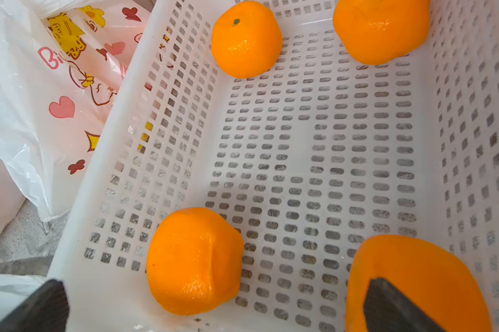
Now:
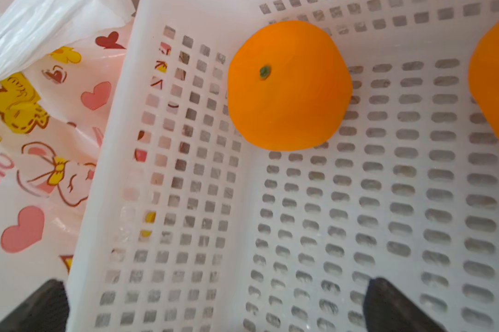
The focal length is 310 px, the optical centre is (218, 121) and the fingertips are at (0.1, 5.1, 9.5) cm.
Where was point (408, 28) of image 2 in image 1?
[311, 13]
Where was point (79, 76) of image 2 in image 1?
[103, 33]
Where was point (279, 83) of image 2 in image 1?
[243, 29]
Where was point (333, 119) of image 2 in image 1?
[271, 57]
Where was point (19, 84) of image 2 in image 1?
[67, 24]
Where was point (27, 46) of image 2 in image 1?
out of view
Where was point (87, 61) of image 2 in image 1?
[109, 27]
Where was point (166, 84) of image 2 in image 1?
[177, 26]
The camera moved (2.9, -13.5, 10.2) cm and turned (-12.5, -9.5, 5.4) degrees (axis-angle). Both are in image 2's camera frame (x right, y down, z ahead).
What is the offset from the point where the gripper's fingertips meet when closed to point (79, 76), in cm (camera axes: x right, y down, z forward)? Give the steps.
Match in image 1: (103, 33)
Lens distortion: small
Without the rotation = (103, 33) rotated by (12.5, 9.5, -5.4) degrees = (140, -30)
Parallax in y = -30 - 76 = -106 px
Pixels from centre = -30 - 121 = -151 px
Depth = (focal length · move down - pixels from centre · move ahead) / parallax = (310 · (-13.5) - (-151) · 10.2) / (-106) = (-4185 - (-1540.2)) / (-106) = -2644.8 / (-106) = 25.0 cm
Right of the camera ≈ -11.1 cm
Down from the camera ≈ -3.3 cm
Offset = (right, down, depth) - fingertips = (-11.1, -3.3, 25.0) - (0.1, 5.1, 9.5) = (-11.2, -8.4, 15.5) cm
Would the fingertips close on that exact spot? no
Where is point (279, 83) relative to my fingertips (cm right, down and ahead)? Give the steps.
Match in image 1: (243, 29)
Lens distortion: small
Without the rotation = (243, 29) rotated by (12.5, 9.5, -5.4) degrees = (288, -60)
Parallax in y = -60 - 83 = -143 px
Pixels from centre = -60 - 121 = -181 px
Depth = (focal length · move down - pixels from centre · move ahead) / parallax = (310 · (-13.5) - (-181) · 10.2) / (-143) = (-4185 - (-1846.2)) / (-143) = -2338.8 / (-143) = 16.4 cm
Right of the camera ≈ 3.2 cm
Down from the camera ≈ -1.8 cm
Offset = (right, down, depth) - fingertips = (3.2, -1.8, 16.4) - (0.1, 5.1, 9.5) = (3.1, -6.9, 6.9) cm
Would the fingertips close on that exact spot? no
